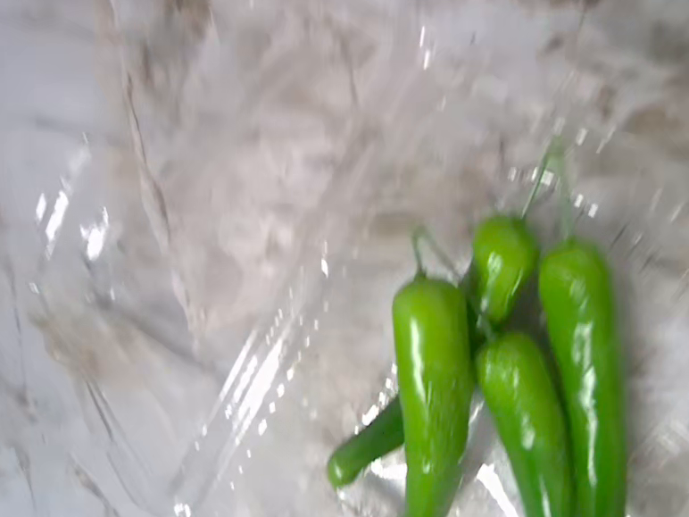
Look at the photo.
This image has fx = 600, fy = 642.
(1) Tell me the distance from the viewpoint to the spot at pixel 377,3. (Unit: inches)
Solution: 8.5 inches
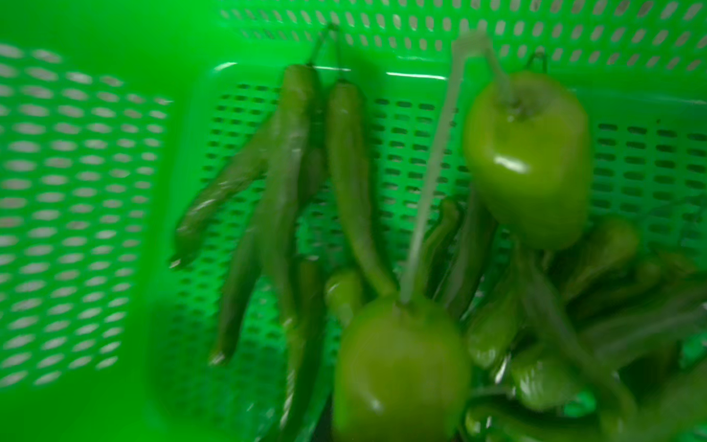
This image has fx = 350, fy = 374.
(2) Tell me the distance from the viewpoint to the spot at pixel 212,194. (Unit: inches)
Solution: 7.1 inches
